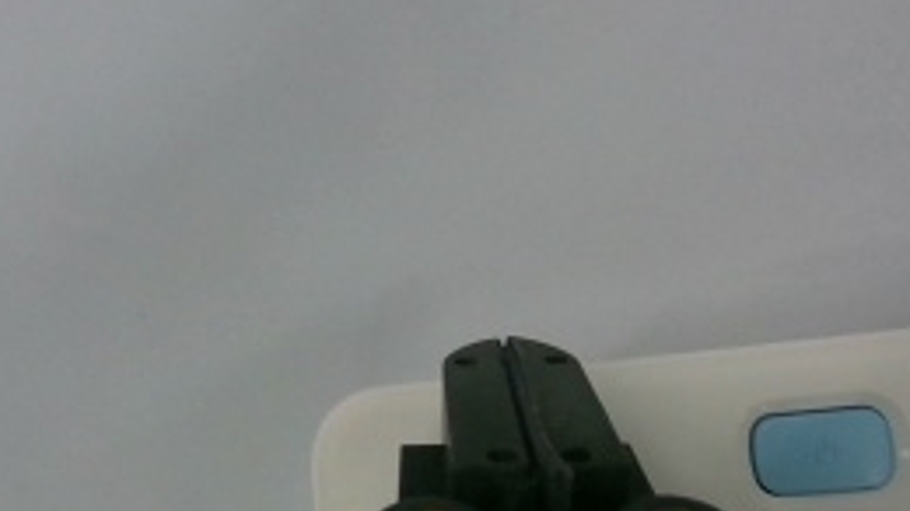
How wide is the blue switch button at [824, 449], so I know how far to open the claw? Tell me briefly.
0.012 metres, roughly.

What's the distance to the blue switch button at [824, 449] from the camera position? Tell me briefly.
About 0.104 metres from the camera.

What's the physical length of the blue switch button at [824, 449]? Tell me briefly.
I'd put the blue switch button at [824, 449] at 0.019 metres.

